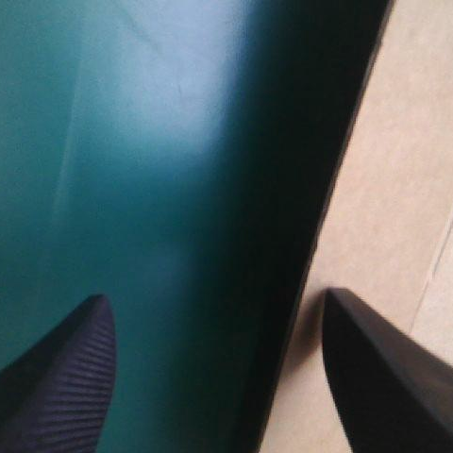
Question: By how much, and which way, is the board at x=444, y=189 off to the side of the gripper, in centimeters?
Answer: 6.9cm to the right

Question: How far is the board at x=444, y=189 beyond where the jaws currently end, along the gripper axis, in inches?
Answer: 1.3in

